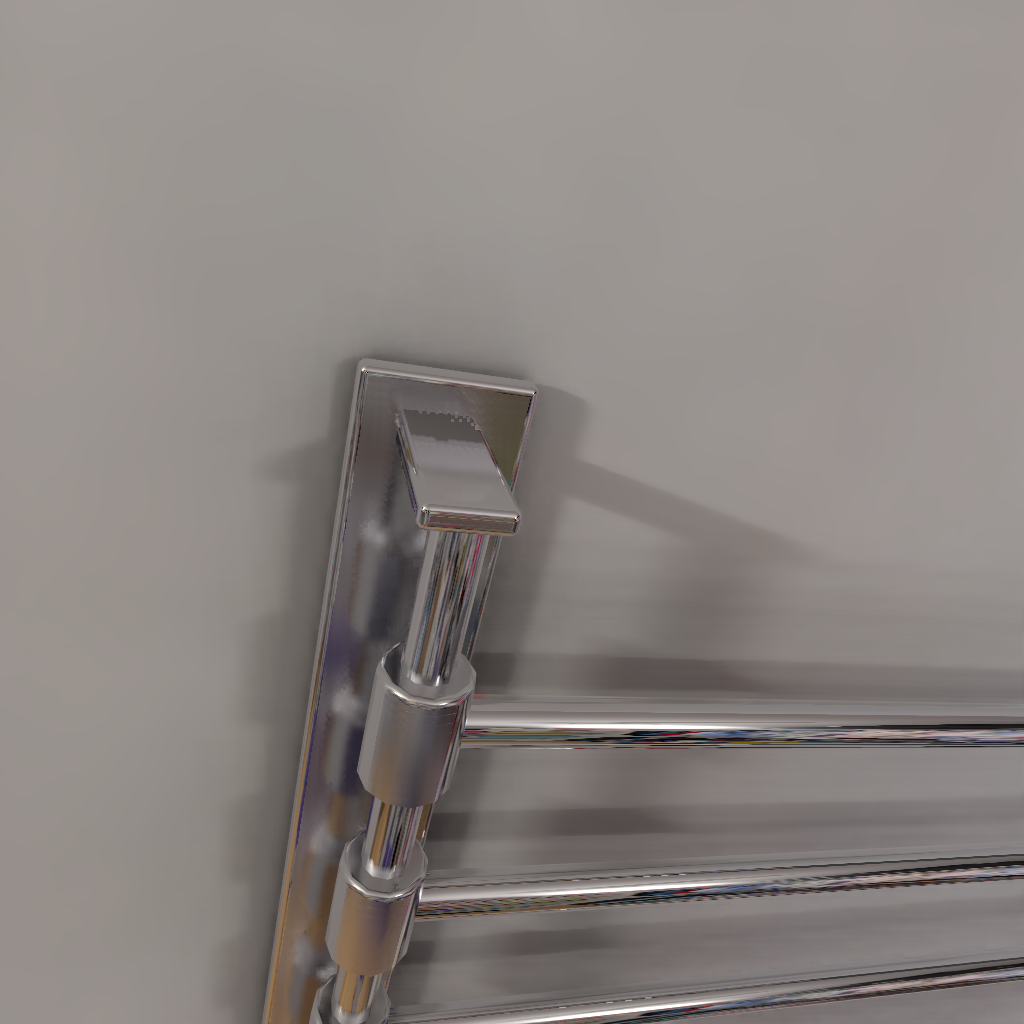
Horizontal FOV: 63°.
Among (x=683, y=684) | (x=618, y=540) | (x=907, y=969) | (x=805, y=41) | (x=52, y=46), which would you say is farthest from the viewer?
(x=907, y=969)

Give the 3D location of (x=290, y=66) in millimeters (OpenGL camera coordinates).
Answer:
(-40, 80, -148)

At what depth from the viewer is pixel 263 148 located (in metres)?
0.15

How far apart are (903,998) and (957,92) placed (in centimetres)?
39.5

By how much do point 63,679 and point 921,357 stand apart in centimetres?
22.7

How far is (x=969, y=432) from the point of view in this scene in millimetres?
226

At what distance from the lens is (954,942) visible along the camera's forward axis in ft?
1.23

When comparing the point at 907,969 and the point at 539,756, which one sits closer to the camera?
the point at 539,756

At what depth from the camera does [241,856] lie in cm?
24.4

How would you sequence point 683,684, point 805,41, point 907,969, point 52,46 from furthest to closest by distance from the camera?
point 907,969, point 683,684, point 805,41, point 52,46

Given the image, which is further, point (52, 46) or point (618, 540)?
point (618, 540)

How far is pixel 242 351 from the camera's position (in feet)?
0.56

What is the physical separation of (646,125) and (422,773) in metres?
0.14

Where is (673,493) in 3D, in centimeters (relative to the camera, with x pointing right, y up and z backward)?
(4.2, 0.5, -21.4)

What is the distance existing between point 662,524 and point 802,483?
40 mm

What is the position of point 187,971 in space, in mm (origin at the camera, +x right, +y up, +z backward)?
(-104, -147, -264)

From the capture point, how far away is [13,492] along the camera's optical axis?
17.5cm

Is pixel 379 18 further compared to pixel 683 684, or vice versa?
pixel 683 684

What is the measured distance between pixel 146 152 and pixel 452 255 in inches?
2.33

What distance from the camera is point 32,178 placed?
14.7cm

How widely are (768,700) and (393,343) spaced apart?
129 mm

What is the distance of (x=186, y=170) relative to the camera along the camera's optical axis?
15.2cm

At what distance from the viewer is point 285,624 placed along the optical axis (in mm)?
207
